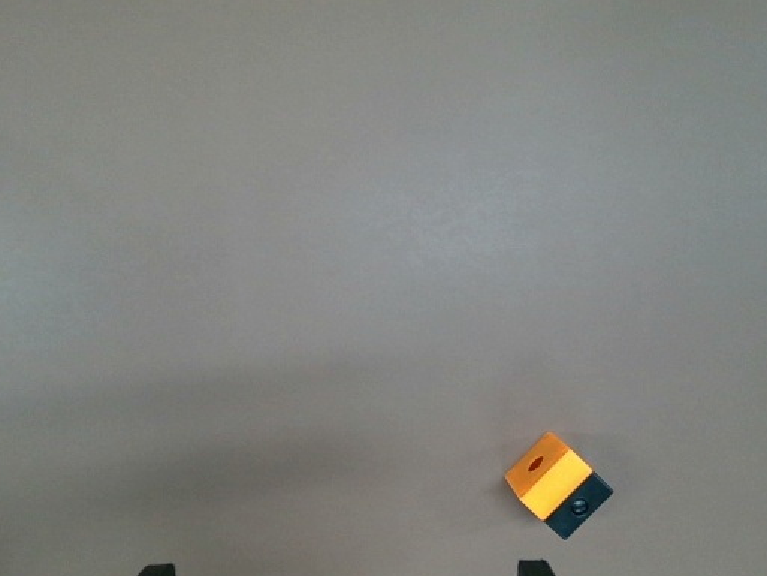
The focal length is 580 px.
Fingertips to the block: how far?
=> 447 mm.
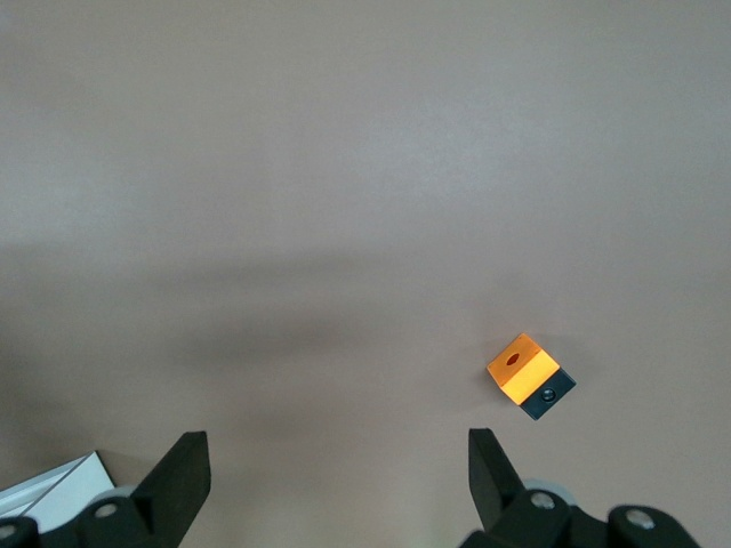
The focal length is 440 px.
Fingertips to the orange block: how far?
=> 438 mm.
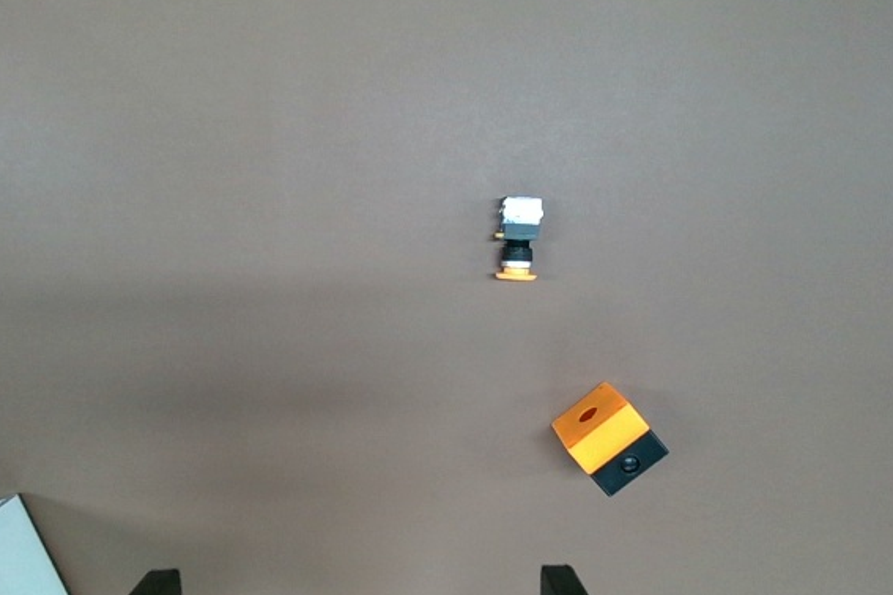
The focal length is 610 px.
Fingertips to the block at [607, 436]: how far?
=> 445 mm.
